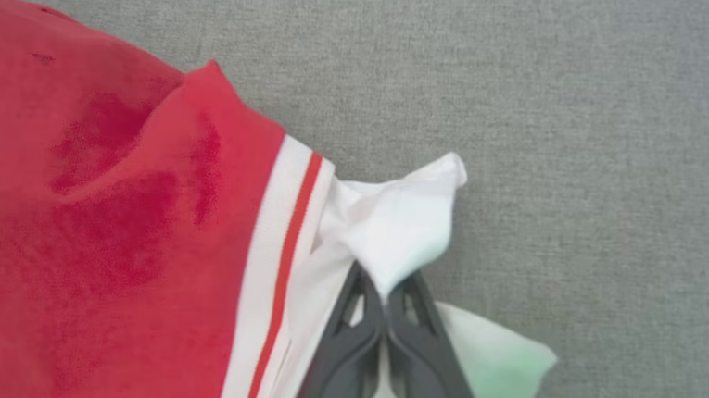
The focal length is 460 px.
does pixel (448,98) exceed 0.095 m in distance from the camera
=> Yes.
